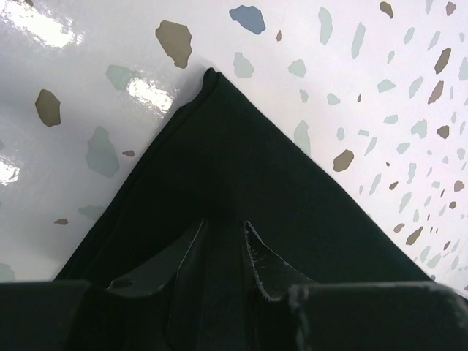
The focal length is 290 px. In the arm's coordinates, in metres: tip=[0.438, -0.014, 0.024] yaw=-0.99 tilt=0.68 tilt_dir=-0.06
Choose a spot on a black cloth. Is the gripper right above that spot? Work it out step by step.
Black cloth: pixel (220, 160)
Spot straight below the gripper: (214, 216)
Gap right in the image ~ 0.003 m
Gap up in the image ~ 0.032 m
Image right, in the arm's axes = (cos(yaw), sin(yaw)) = (cos(-0.99), sin(-0.99)) = (0.549, -0.836)
Image up, in the arm's axes = (-sin(yaw), cos(yaw)) = (0.836, 0.549)
Move = gap right * image right + gap up * image up = 0.003 * (0.549, -0.836) + 0.032 * (0.836, 0.549) = (0.028, 0.015) m
New position = tip + move = (0.438, -0.014) + (0.028, 0.015) = (0.466, 0.001) m
Length of the move = sqrt(0.028**2 + 0.015**2) = 0.032 m
Lined up (within 0.02 m)? 0.032 >= 0.02, so no
